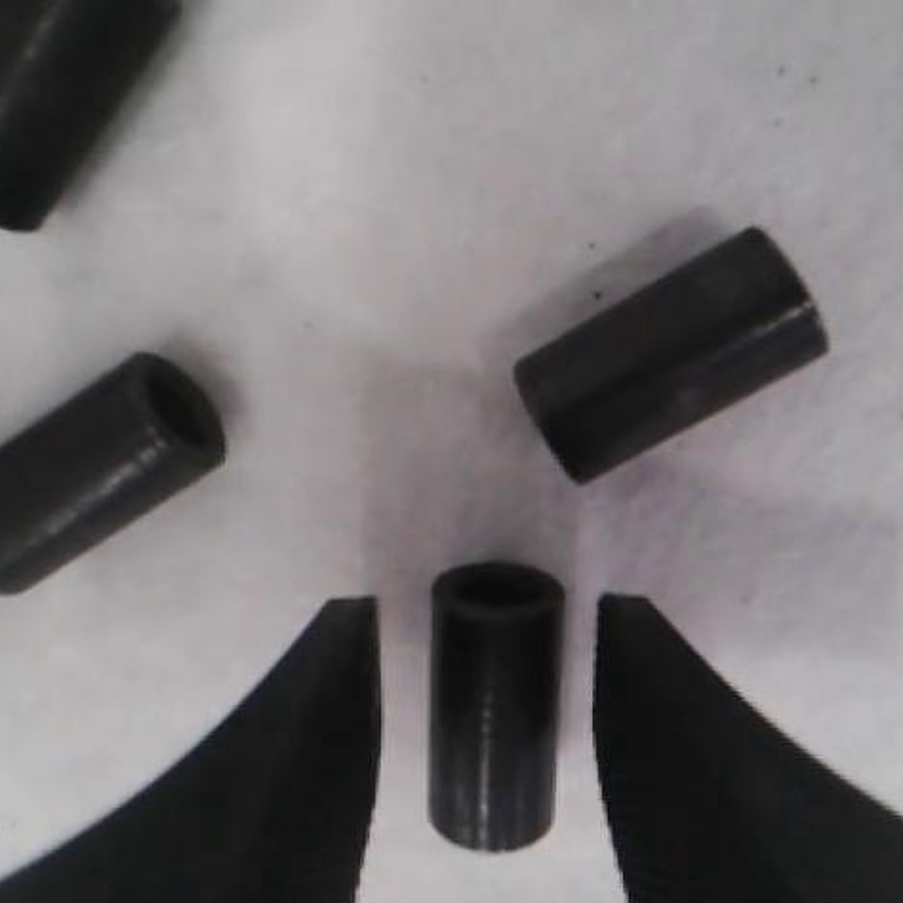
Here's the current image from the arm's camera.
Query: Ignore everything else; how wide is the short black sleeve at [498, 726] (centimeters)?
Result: About 1.7 cm.
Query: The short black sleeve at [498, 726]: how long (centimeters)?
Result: About 3.8 cm.
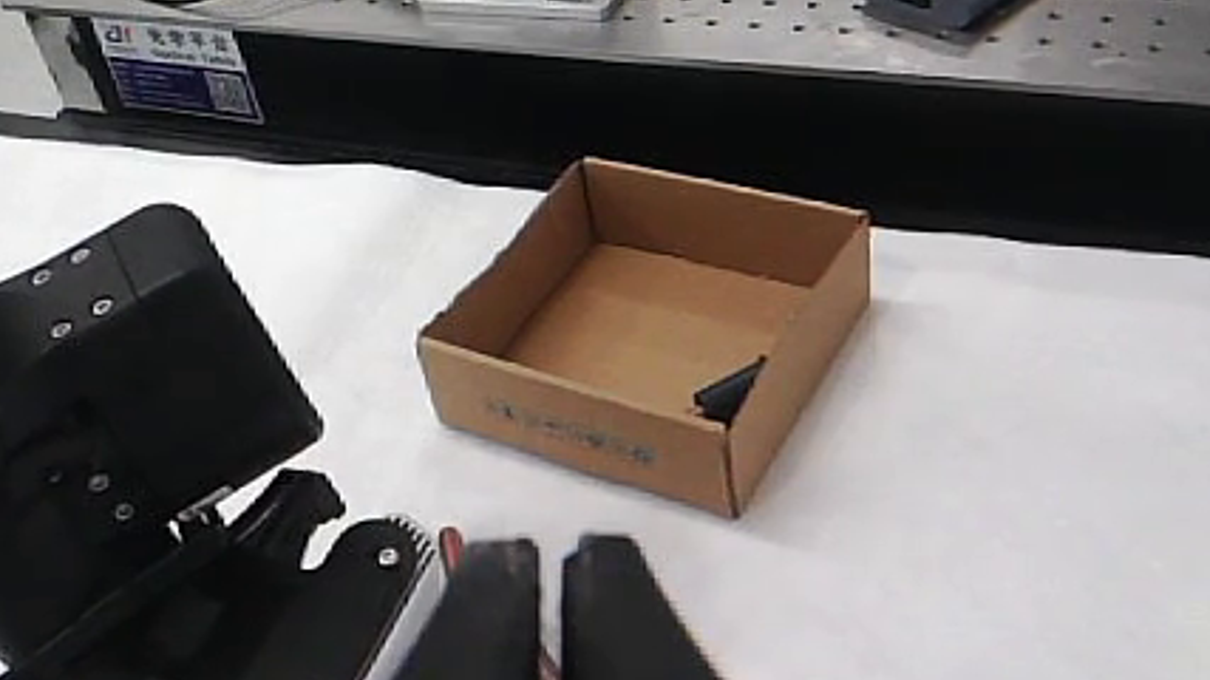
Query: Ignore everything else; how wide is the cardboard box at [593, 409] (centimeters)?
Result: About 15.9 cm.
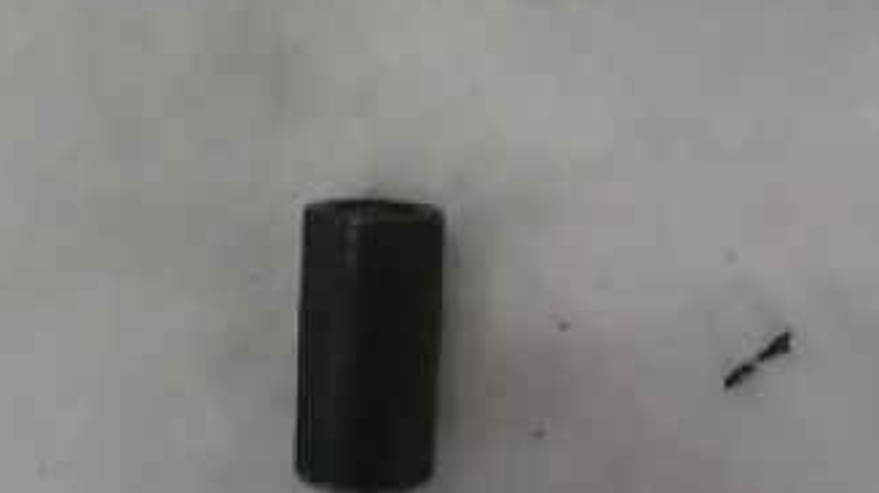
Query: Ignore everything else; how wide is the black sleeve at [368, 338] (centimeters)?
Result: About 1.8 cm.
